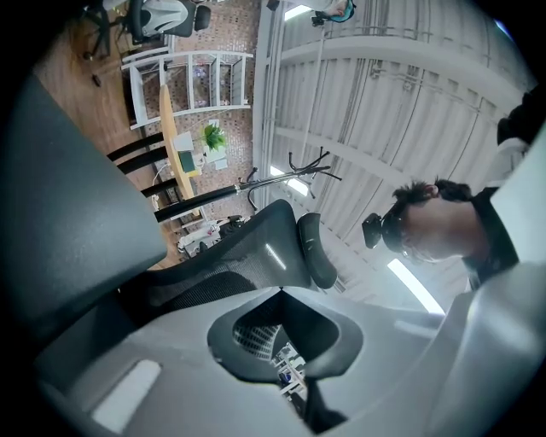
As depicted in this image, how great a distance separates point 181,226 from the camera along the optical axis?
2839 millimetres

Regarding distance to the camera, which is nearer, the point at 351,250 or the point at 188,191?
the point at 188,191

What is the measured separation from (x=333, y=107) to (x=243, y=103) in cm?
148.8

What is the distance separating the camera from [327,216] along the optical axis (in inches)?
100.39

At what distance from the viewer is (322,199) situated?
248.4 centimetres

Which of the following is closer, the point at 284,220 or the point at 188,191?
the point at 284,220

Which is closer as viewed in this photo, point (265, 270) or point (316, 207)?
point (265, 270)

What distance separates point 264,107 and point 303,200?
7.433 feet

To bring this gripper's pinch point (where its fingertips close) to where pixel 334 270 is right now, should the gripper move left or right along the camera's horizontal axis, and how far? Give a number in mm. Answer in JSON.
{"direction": "right", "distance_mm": 263}

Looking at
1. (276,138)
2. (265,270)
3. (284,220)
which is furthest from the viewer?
(276,138)

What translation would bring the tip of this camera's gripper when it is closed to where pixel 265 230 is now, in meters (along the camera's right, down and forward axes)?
(-0.036, -0.025, 0.257)

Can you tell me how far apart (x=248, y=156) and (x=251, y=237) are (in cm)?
316.6

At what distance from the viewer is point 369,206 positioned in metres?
1.75

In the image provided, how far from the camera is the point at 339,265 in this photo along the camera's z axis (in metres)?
2.61

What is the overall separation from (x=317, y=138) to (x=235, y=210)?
2815 millimetres

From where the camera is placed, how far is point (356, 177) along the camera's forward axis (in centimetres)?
177.7

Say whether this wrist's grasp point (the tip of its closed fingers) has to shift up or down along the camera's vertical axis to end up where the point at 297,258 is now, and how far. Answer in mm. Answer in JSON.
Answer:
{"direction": "down", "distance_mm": 85}

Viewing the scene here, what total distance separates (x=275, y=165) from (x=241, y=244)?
10.351 ft

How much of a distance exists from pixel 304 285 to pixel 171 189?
3044mm

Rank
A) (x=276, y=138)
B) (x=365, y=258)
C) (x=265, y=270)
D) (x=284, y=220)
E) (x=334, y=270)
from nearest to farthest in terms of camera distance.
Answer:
(x=265, y=270)
(x=284, y=220)
(x=334, y=270)
(x=365, y=258)
(x=276, y=138)

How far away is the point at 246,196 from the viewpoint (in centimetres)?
360.7

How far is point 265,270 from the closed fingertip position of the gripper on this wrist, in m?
0.26

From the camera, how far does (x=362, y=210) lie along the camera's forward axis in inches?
74.17

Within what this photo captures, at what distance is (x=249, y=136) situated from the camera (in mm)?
2682

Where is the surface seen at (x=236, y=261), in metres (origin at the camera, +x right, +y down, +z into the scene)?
(-0.092, 0.098, 0.292)

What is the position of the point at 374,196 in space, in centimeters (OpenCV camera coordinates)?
(149.0, -35.4, 163.7)

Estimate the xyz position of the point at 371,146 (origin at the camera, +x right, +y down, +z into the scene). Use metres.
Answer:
(1.331, -1.028, 1.398)
